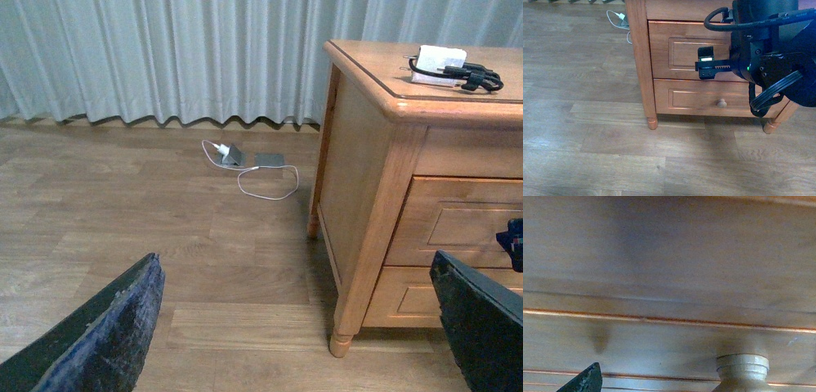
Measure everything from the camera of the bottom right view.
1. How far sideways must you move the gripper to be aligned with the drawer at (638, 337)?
2 cm left.
